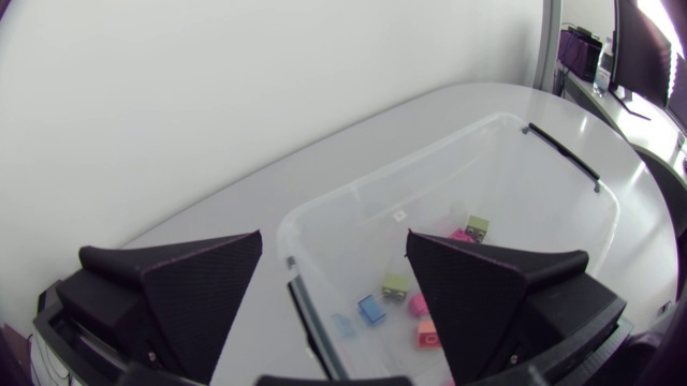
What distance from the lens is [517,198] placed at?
24.4 centimetres

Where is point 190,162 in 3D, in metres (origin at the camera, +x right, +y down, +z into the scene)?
(-0.285, -0.025, 0.426)

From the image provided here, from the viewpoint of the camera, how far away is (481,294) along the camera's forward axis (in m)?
0.052

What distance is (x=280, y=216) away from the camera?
1.345ft

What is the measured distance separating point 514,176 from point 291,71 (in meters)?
0.413

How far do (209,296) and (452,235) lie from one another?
0.317 meters

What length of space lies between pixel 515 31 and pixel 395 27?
0.776m

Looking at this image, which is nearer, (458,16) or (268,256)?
(268,256)

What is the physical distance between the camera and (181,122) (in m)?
0.376

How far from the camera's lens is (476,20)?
0.580m

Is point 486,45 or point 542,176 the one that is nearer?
point 542,176

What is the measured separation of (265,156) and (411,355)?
0.455m

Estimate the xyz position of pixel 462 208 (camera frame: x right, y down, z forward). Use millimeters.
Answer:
(164, 43, 279)

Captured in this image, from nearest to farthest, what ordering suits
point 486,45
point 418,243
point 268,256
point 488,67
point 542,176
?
point 418,243 < point 542,176 < point 268,256 < point 486,45 < point 488,67

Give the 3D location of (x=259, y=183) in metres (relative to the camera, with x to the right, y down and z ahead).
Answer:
(-0.150, 0.018, 0.478)

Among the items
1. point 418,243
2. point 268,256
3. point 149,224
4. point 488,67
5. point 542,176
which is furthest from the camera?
point 488,67

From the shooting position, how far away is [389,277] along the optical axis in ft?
0.890

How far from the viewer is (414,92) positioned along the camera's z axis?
0.625 metres

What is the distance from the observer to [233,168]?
0.486 meters

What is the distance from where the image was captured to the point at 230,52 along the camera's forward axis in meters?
0.355

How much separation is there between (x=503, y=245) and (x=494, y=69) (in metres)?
0.828

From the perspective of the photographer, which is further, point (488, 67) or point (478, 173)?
point (488, 67)

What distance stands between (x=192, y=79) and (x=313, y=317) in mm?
403
